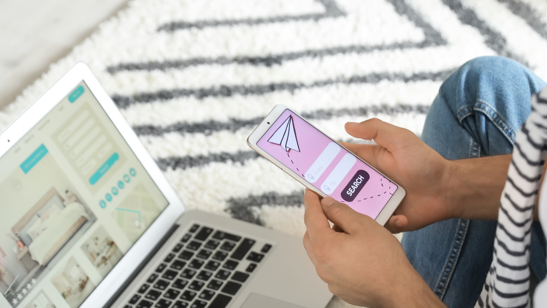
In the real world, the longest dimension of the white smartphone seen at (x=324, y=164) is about 15.8 centimetres.
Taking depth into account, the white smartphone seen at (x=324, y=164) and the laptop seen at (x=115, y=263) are 26.7 centimetres apart.
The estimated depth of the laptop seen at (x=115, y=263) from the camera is 106.7 centimetres.
